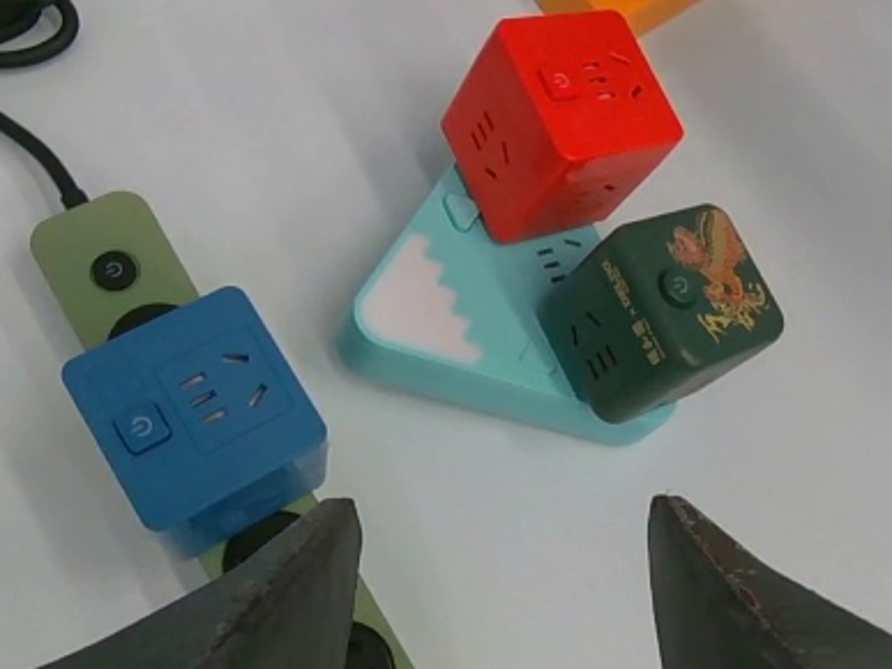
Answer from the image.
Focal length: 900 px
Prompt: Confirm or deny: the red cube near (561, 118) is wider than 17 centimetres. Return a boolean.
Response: False

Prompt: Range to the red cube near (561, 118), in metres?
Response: 0.312 metres.

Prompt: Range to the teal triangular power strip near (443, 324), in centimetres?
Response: 34.4 centimetres.

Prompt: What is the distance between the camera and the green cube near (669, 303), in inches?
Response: 11.9 inches.

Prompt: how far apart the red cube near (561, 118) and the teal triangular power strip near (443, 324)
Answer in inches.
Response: 3.4 inches.

